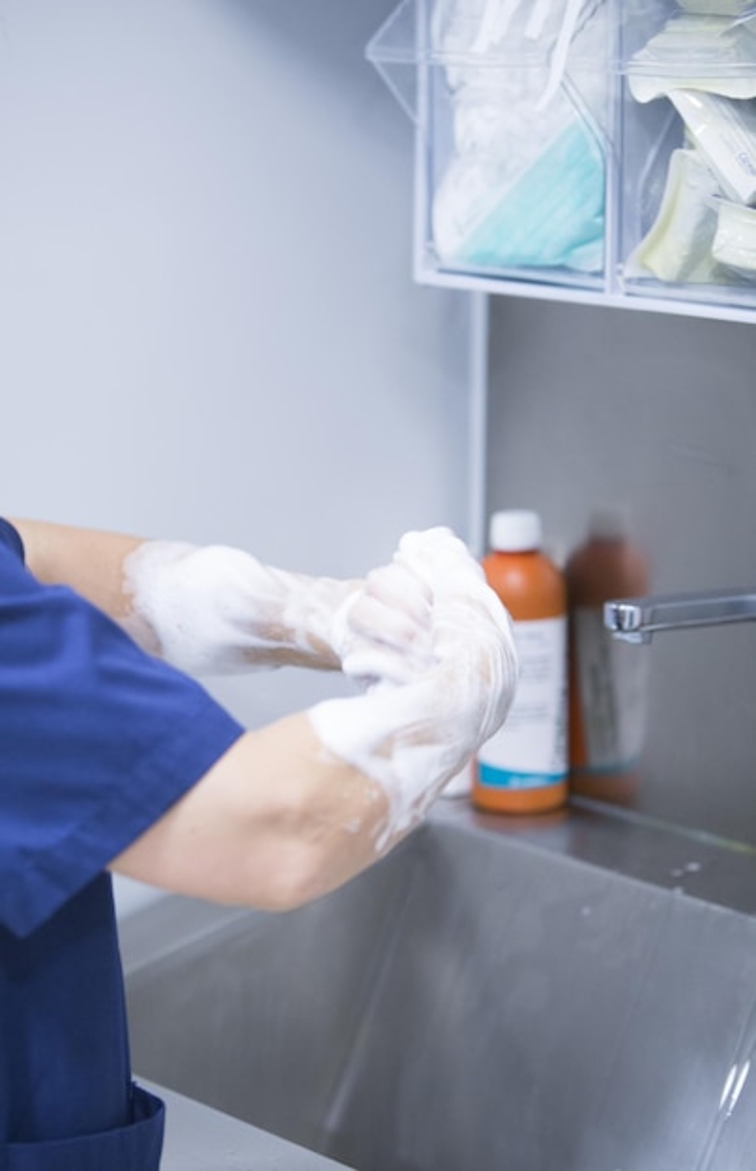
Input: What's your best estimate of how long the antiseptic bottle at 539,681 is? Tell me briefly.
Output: Measured along its longest side, the antiseptic bottle at 539,681 is about 0.21 m.
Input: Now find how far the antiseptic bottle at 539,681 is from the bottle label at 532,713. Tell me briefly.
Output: The distance from the bottle label at 532,713 to the antiseptic bottle at 539,681 is 0.02 m.
